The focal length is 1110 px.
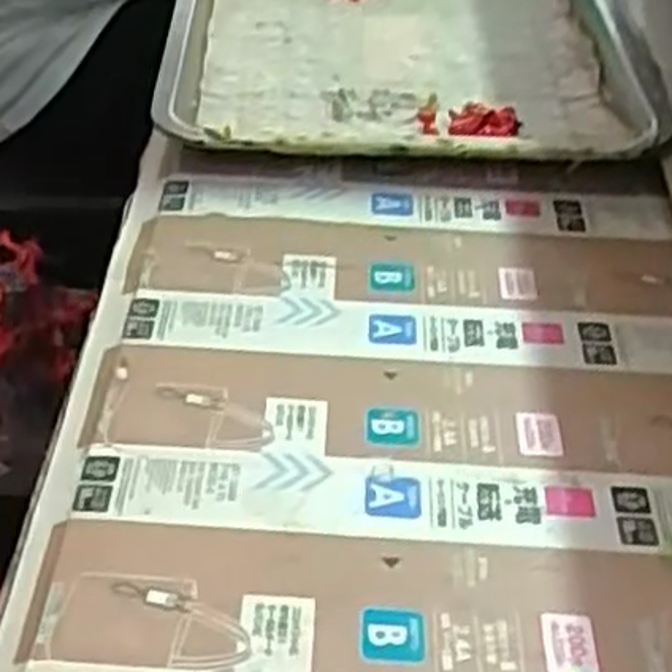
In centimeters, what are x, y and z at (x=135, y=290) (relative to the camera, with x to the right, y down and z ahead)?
(-8.7, -2.0, 47.9)

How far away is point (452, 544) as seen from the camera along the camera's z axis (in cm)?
37.6

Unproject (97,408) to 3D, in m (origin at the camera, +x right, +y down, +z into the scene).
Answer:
(-0.093, 0.028, 0.424)

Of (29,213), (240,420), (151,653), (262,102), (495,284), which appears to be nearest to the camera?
(151,653)

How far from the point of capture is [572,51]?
0.669 meters

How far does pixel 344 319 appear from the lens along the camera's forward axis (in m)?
0.470

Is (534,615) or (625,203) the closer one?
(534,615)

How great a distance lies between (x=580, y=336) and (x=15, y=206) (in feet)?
1.752

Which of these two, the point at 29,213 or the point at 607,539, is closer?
the point at 607,539

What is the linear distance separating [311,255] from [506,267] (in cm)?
8.7

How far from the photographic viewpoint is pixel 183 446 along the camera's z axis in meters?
0.404

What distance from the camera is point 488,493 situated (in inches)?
15.48

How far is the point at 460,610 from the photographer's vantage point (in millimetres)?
353

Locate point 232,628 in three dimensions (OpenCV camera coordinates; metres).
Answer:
(-0.033, 0.092, 0.342)

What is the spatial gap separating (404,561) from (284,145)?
9.56 inches

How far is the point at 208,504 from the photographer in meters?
0.384

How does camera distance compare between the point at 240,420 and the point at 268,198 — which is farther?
the point at 268,198

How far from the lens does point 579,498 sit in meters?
0.396

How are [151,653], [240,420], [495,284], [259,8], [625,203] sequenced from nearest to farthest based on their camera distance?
[151,653] < [240,420] < [495,284] < [625,203] < [259,8]

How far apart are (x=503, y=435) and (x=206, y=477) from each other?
0.113 m

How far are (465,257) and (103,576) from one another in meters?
0.232

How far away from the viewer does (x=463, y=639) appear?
344 millimetres
